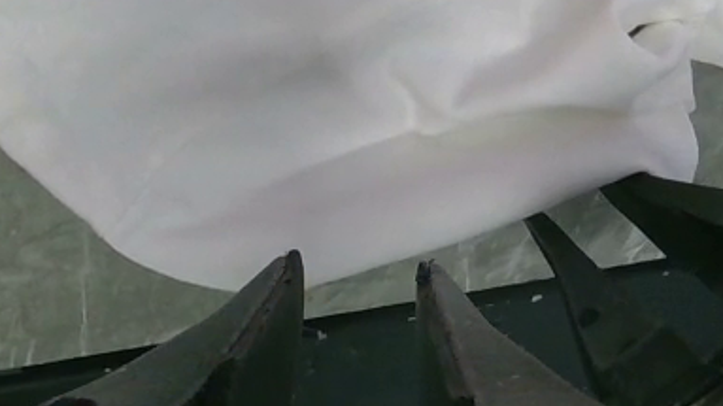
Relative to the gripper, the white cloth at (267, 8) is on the left.
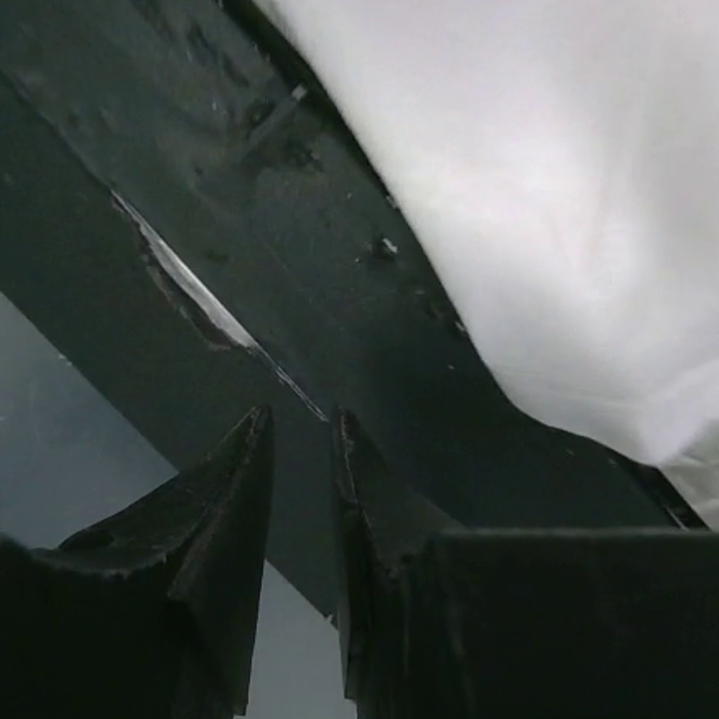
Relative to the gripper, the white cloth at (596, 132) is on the right.
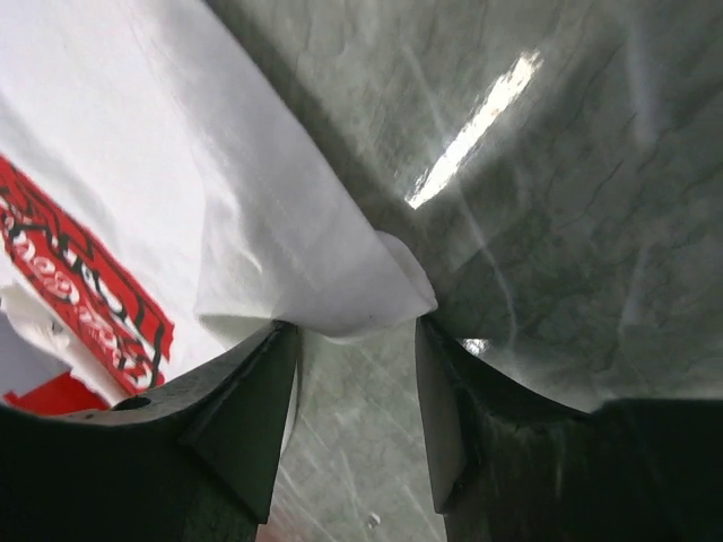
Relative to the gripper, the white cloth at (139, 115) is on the left.
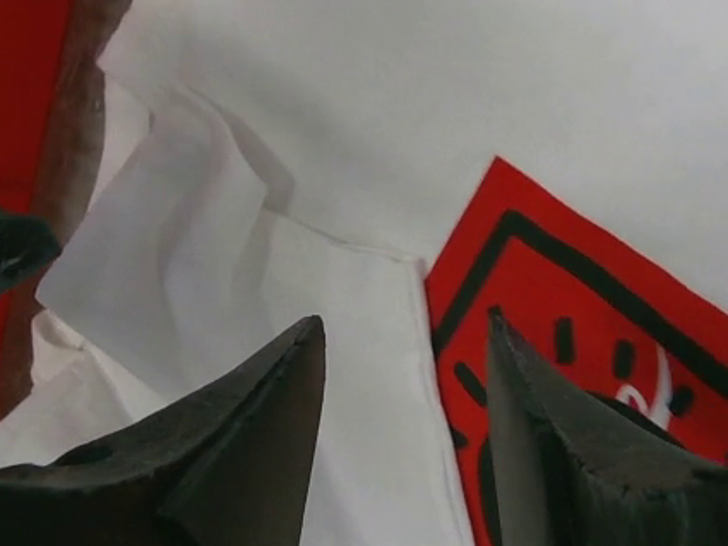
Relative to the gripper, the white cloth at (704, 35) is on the right.
